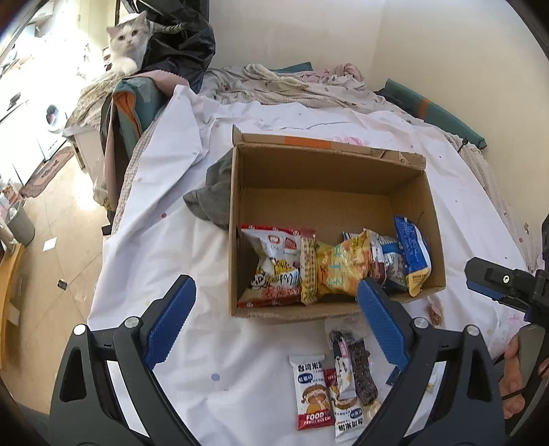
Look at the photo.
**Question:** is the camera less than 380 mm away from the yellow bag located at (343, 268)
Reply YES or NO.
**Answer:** YES

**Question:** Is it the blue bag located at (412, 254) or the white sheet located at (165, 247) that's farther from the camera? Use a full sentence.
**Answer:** Looking at the blue bag located at (412, 254) and the white sheet located at (165, 247), the one further back is the white sheet.

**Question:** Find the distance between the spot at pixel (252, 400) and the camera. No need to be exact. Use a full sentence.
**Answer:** The spot at pixel (252, 400) lies at roughly 176 mm from the camera.

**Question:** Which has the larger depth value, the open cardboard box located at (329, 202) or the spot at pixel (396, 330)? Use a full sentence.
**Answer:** Of the pair the open cardboard box located at (329, 202) and the spot at pixel (396, 330), the one farther out is the open cardboard box located at (329, 202).

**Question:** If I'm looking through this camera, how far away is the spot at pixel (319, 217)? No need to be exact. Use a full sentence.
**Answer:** The distance between the lens and the spot at pixel (319, 217) is 322 mm.

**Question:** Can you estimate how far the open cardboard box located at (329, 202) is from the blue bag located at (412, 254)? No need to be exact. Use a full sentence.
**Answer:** The distance of the blue bag located at (412, 254) from the open cardboard box located at (329, 202) is about 153 mm.

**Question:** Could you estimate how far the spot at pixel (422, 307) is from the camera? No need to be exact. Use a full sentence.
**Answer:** In camera coordinates, the spot at pixel (422, 307) has a depth of 268 mm.

